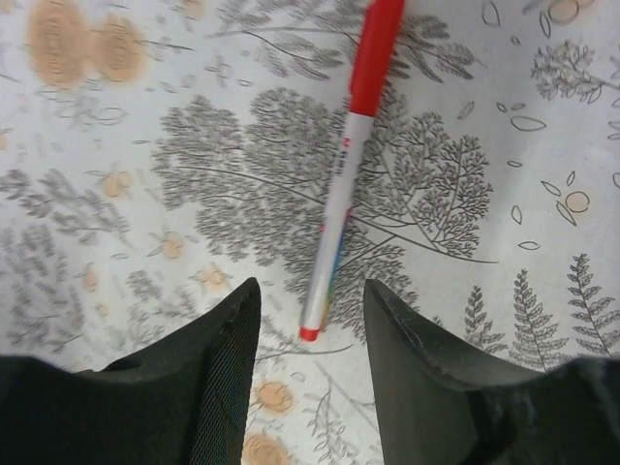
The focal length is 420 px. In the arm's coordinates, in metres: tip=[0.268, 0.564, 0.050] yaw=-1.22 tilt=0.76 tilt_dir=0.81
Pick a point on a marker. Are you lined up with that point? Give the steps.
Marker: at (370, 75)
Where the gripper would land if it went straight down: (345, 264)
Offset right in the image ≈ 0.012 m
Offset up in the image ≈ 0.074 m
Image right, in the arm's axes = (cos(yaw), sin(yaw)) = (cos(-1.22), sin(-1.22)) = (0.344, -0.939)
Image up, in the arm's axes = (-sin(yaw), cos(yaw)) = (0.939, 0.344)
Move = offset right · image right + offset up · image up = 0.012 · (0.344, -0.939) + 0.074 · (0.939, 0.344) = (0.074, 0.014) m
Target = tip + move = (0.268, 0.564) + (0.074, 0.014) = (0.342, 0.578) m
Distance to move = √(0.074² + 0.014²) = 0.075 m
Lined up (within 0.02 m)? 0.075 ≥ 0.02, so no
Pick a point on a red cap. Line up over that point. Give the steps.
Red cap: at (382, 23)
Where the gripper would land if it went straight down: (345, 264)
Offset right in the image ≈ 0.016 m
Offset up in the image ≈ 0.091 m
Image right, in the arm's axes = (cos(yaw), sin(yaw)) = (cos(-1.22), sin(-1.22)) = (0.344, -0.939)
Image up, in the arm's axes = (-sin(yaw), cos(yaw)) = (0.939, 0.344)
Move = offset right · image right + offset up · image up = 0.016 · (0.344, -0.939) + 0.091 · (0.939, 0.344) = (0.091, 0.016) m
Target = tip + move = (0.268, 0.564) + (0.091, 0.016) = (0.359, 0.580) m
Distance to move = √(0.091² + 0.016²) = 0.092 m
Lined up to begin with (within 0.02 m)? 0.092 ≥ 0.02, so no
